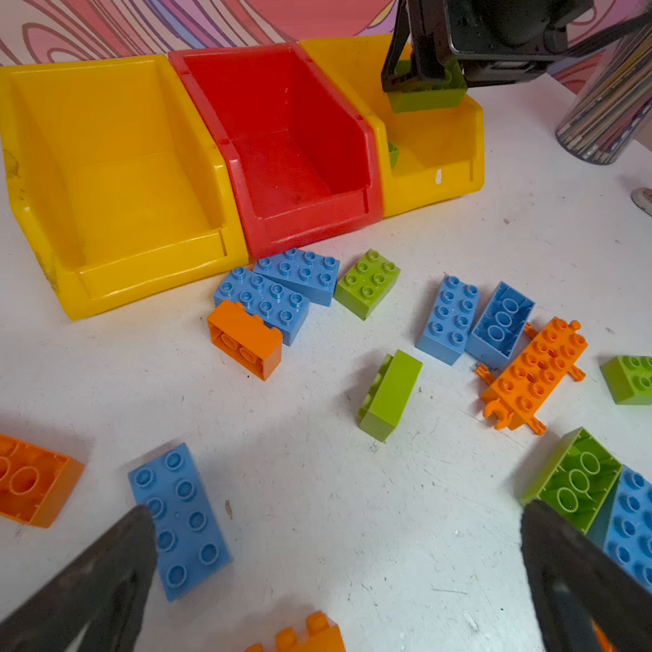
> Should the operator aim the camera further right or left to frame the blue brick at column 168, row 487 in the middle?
Left.
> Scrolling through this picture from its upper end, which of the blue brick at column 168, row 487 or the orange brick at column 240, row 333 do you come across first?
The orange brick.
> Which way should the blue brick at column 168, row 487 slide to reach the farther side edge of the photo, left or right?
Right.
